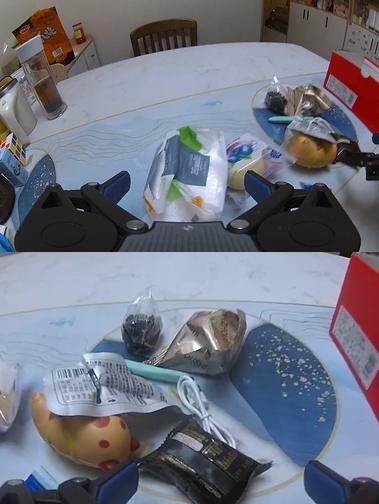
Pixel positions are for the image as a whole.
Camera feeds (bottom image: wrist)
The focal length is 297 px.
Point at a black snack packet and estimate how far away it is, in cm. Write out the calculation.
Location: (204, 467)
Edges: (167, 436), (243, 495)
Size in pixels = sqrt((243 - 167)**2 + (495 - 436)**2) = 96 px
True size ~ 6.0 cm
Depth = focal length * true size / size in pixels = 297 * 6.0 / 96 = 18.6 cm
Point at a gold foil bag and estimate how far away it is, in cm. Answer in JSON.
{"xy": [210, 342], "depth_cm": 23.4}
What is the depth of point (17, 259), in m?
0.49
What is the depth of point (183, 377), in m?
0.24
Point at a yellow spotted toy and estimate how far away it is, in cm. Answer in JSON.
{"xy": [86, 437], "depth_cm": 15.9}
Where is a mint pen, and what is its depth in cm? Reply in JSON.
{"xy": [156, 370], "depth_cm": 25.1}
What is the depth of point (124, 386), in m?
0.19
